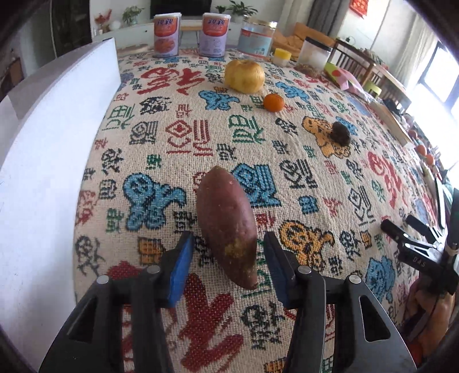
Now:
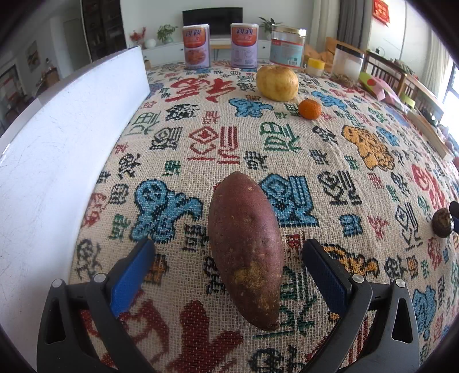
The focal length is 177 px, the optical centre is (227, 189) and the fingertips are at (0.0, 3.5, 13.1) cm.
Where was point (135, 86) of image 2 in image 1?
[108, 80]
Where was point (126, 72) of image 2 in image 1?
[101, 67]
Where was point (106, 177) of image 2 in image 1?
[91, 173]
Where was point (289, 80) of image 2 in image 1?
[256, 75]
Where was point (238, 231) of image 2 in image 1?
[224, 216]
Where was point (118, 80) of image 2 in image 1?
[93, 76]
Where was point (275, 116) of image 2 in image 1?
[242, 109]
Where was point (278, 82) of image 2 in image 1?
[246, 78]
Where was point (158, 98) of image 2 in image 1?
[130, 89]
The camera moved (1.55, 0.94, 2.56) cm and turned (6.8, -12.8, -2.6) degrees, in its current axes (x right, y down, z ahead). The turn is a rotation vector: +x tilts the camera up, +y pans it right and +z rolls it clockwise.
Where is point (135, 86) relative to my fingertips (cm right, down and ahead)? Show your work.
Same point in image 1: (108, 80)
Lens distortion: too large to triangulate
Depth by eye ≈ 20.8 cm
Right of the camera ≈ -14.0 cm
Down from the camera ≈ -15.7 cm
Offset = (right, down, depth) - fingertips = (-14.0, -15.7, 20.8) - (0.0, 3.5, 13.1) = (-14.0, -19.2, 7.7) cm
Between the fingers? no
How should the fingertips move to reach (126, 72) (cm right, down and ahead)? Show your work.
Same point in image 1: (101, 67)
Lens distortion: too large to triangulate
Depth by eye ≈ 17.5 cm
Right of the camera ≈ -13.9 cm
Down from the camera ≈ -16.2 cm
Offset = (right, down, depth) - fingertips = (-13.9, -16.2, 17.5) - (0.0, 3.5, 13.1) = (-13.9, -19.7, 4.4) cm
Between the fingers? no
